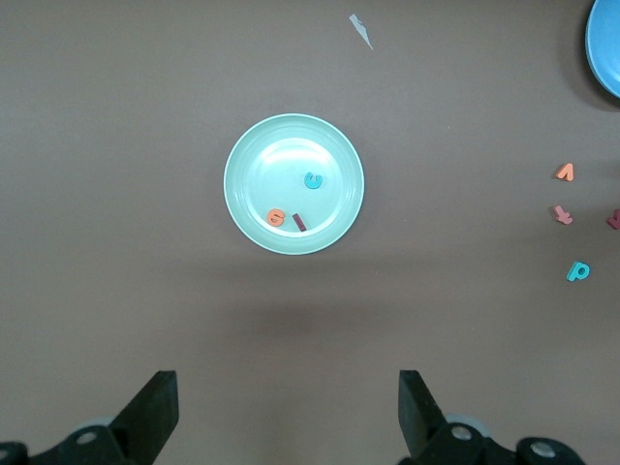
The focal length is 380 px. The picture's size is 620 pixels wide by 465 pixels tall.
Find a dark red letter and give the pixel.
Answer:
[615,219]

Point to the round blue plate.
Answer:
(605,44)

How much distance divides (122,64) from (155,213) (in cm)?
21.5

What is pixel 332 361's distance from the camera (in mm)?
592

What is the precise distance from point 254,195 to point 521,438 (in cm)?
58.6

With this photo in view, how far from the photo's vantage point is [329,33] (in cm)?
52.2

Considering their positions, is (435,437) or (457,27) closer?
(435,437)

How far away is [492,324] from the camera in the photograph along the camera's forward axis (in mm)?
585

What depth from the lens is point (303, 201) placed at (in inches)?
21.65

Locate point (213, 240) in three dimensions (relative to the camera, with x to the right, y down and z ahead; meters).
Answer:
(-0.149, 0.006, 0.564)

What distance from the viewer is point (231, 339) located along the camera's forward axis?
586 millimetres

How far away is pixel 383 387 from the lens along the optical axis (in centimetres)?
59.9

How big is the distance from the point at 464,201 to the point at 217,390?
48.5cm

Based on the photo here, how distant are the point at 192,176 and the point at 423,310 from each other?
404 millimetres

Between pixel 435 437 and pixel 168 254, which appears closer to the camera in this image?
pixel 435 437

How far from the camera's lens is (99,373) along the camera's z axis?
593 mm

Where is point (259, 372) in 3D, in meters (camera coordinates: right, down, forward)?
(-0.085, 0.215, 0.594)

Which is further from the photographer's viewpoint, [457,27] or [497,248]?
[497,248]

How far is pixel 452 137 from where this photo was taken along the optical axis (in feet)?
1.784
